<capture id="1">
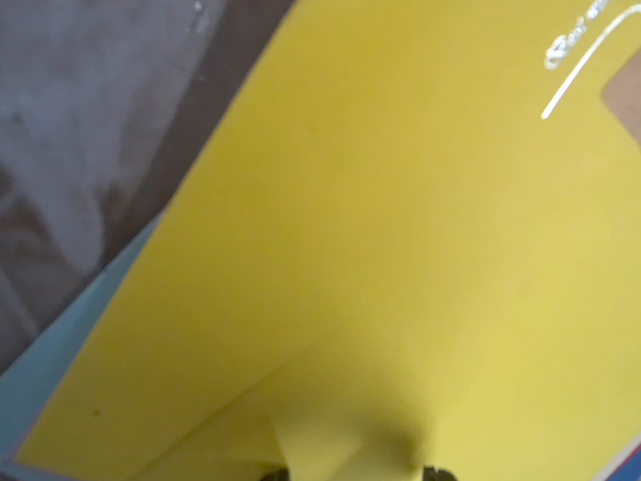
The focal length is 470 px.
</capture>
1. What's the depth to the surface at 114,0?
Around 0.066 m
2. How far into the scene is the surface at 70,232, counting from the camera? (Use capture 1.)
Around 0.076 m
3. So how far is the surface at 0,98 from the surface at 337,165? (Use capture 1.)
Around 0.047 m
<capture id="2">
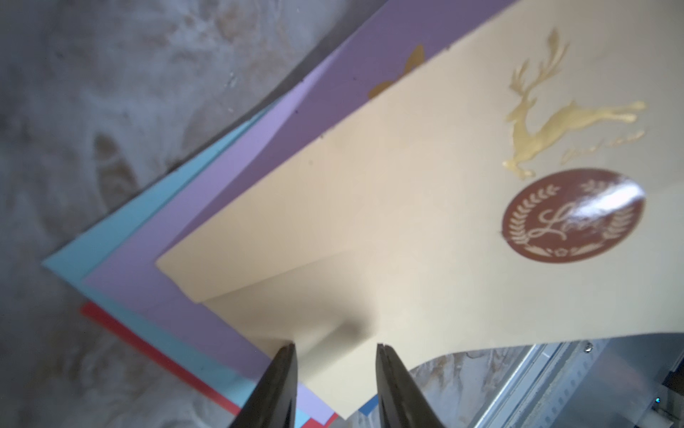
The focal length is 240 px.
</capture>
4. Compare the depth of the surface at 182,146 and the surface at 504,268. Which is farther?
The surface at 504,268
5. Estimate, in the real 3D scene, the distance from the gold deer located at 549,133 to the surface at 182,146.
Around 0.106 m
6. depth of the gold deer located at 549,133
Around 0.069 m
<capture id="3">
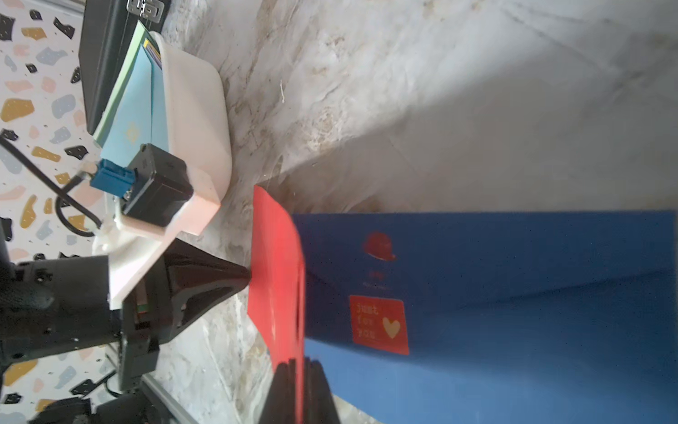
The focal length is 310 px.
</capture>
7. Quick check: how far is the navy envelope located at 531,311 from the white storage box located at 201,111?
Around 0.259 m
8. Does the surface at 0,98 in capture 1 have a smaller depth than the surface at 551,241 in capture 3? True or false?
True
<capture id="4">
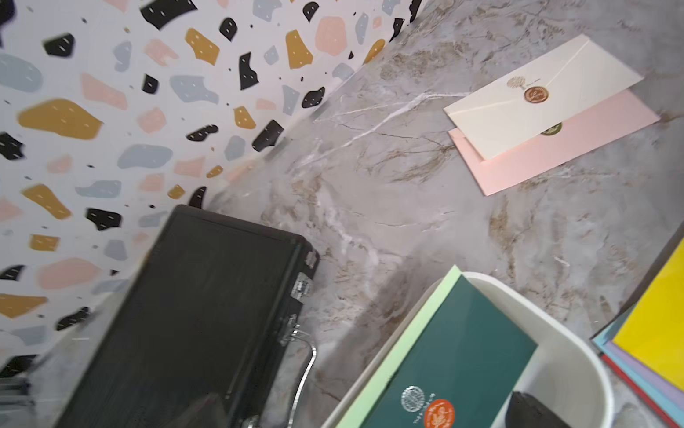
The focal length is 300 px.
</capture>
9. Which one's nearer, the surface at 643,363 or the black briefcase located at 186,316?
The surface at 643,363
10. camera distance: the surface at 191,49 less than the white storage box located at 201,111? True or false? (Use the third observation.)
False
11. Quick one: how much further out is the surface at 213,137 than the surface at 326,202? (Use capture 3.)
Around 0.054 m
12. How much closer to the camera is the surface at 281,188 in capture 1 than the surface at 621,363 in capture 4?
0.174 m
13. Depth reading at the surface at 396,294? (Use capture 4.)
Around 0.340 m
